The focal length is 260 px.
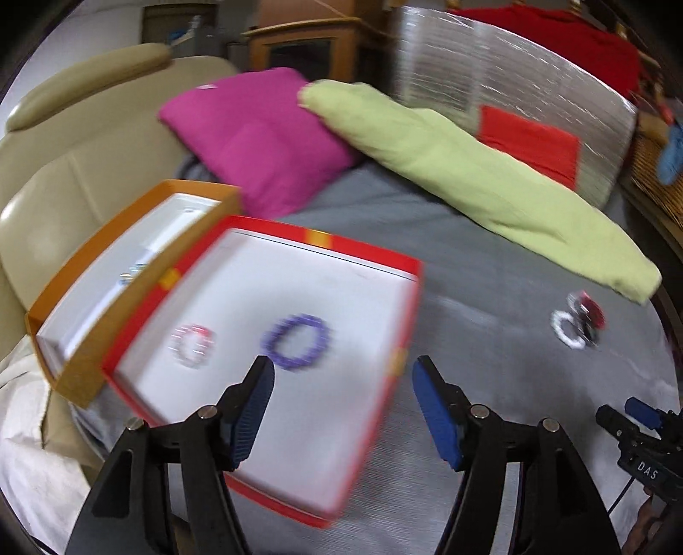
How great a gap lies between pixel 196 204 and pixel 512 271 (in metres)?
0.514

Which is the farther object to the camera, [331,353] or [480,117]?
[480,117]

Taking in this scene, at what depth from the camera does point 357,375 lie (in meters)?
0.219

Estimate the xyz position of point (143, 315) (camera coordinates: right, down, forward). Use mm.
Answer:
(-224, 26, 235)

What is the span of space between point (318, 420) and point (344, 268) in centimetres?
17.5

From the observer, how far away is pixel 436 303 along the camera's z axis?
287 millimetres

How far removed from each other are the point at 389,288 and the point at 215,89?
501 mm

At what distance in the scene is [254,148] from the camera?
0.362 m

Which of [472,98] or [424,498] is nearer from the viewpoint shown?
[424,498]

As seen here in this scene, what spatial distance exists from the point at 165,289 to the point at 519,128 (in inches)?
42.23

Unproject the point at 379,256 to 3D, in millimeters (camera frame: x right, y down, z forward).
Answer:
(44, -42, 295)

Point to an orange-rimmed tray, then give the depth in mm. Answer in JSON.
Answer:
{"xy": [128, 214], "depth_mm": 326}

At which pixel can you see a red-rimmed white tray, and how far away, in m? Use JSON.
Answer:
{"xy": [367, 256], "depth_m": 0.301}

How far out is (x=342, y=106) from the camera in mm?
363

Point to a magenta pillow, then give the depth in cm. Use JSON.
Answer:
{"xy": [256, 137], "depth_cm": 36.2}

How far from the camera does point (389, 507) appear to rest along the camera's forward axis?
0.147m

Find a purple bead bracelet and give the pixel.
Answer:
(297, 342)

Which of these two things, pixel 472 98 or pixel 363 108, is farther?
pixel 472 98

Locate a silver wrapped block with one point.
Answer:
(534, 86)

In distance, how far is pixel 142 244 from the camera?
1.084 ft

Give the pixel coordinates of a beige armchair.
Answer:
(64,171)

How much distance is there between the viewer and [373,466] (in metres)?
0.170

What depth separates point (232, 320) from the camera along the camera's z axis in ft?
0.833
